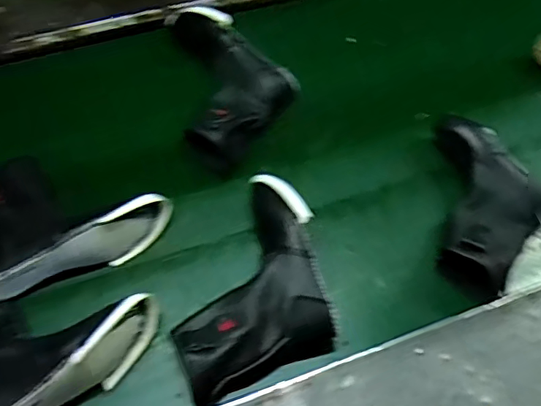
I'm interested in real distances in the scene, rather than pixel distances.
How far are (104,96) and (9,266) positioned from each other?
36.2 centimetres

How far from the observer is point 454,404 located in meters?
0.75

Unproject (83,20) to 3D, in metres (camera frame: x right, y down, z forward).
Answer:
(-0.380, -0.371, 1.102)

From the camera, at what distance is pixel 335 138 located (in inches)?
41.57

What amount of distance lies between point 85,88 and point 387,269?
0.63 meters

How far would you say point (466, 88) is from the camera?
56.79 inches

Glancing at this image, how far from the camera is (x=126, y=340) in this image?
31.07 inches

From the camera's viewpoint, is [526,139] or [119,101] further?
[526,139]

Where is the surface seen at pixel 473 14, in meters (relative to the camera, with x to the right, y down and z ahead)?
(0.512, -0.475, 1.358)

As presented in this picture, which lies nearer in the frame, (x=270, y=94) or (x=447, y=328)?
(x=447, y=328)

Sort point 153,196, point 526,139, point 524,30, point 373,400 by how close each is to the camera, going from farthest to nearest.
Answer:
point 524,30 → point 526,139 → point 153,196 → point 373,400

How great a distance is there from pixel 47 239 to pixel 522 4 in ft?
4.12

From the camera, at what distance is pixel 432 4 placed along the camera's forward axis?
1.33m

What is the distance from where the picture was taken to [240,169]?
3.221 feet

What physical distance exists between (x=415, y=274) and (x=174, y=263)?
40.9 cm

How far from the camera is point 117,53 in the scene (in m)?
1.03

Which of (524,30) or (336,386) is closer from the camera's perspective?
(336,386)

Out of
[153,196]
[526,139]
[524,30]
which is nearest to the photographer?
[153,196]

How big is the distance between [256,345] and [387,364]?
0.621ft

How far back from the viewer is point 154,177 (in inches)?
38.63

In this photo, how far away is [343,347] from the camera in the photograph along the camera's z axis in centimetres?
87.2

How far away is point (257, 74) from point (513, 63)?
80.8cm

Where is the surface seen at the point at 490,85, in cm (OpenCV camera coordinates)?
(59.5, -31.6, 145.3)
